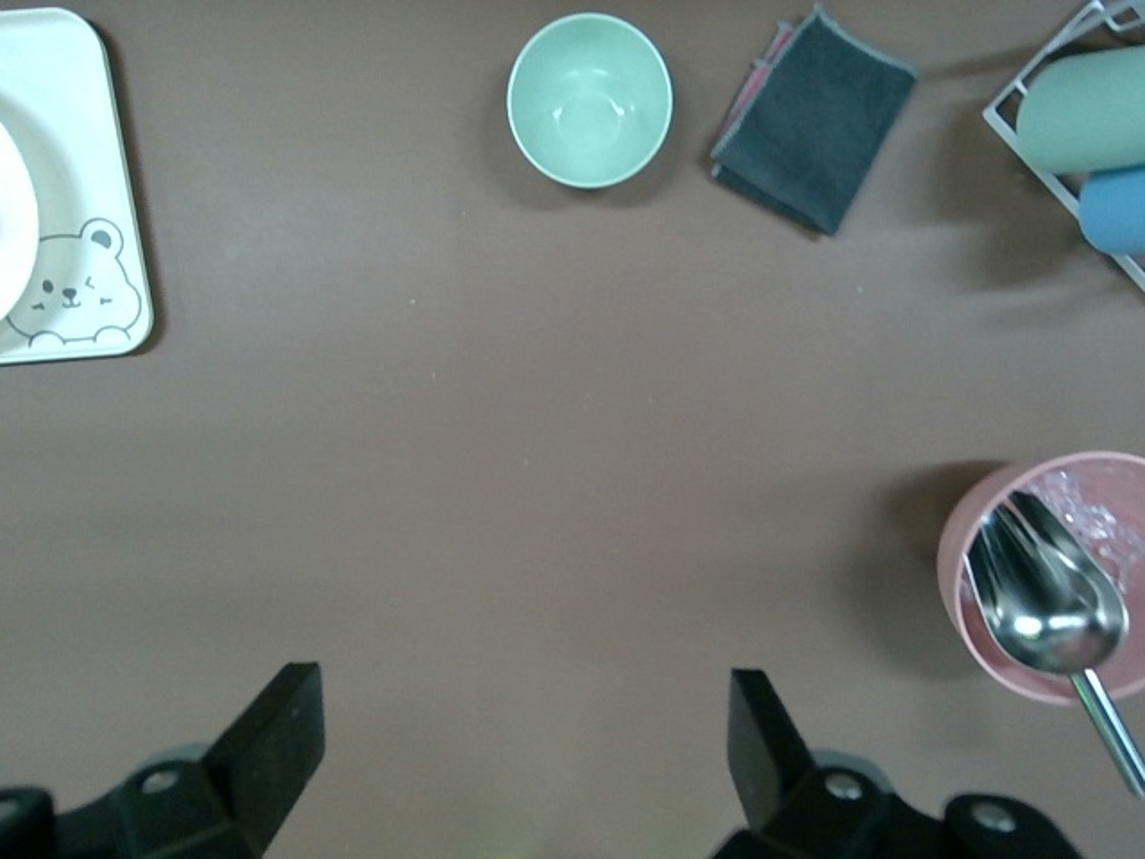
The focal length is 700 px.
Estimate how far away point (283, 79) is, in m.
0.553
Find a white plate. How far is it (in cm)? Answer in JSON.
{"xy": [84, 299], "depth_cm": 57.7}
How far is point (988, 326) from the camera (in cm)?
57.7
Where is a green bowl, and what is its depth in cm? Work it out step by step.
Location: (591, 85)
Edges: (530, 40), (650, 160)
Apparent size = sqrt((650 - 530)^2 + (160 - 40)^2) = 170 px
Real size ≈ 12.5 cm
Depth = focal length * real size / apparent size = 700 * 12.5 / 170 = 51.5 cm
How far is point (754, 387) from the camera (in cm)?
58.7
